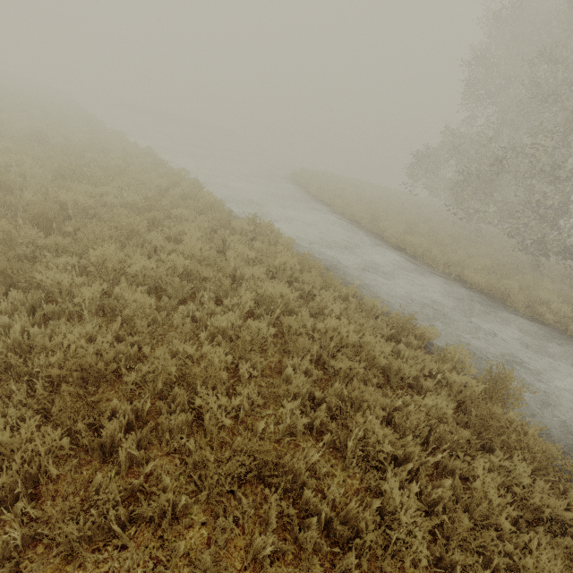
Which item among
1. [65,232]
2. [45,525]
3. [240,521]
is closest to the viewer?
[45,525]

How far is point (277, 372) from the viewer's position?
4410 mm

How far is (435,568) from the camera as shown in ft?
9.00

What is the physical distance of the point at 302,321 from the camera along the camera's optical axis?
5367mm

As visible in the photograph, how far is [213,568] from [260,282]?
4.61m

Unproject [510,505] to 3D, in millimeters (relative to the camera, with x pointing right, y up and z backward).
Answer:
(2740, -2674, -3500)

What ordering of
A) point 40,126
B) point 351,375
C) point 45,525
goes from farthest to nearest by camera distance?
point 40,126 → point 351,375 → point 45,525

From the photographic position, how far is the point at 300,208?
50.7ft

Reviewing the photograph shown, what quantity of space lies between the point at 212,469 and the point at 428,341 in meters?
5.58

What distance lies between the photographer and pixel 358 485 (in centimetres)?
323

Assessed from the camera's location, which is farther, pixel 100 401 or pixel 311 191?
pixel 311 191

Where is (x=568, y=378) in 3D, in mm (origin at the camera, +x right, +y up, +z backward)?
(6697, -2176, -6793)

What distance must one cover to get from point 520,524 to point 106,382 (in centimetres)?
501

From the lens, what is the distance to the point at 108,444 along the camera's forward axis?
2.81 meters

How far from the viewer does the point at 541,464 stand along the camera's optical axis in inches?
144

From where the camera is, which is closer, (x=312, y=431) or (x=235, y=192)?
(x=312, y=431)

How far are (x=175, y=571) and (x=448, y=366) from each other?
4707mm

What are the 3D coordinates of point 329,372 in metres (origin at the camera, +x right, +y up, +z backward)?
(0.71, -1.39, -4.65)

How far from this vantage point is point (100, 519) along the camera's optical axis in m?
2.22

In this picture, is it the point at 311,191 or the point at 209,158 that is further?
the point at 209,158

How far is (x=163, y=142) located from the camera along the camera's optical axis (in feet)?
81.6

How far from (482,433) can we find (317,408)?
8.12ft
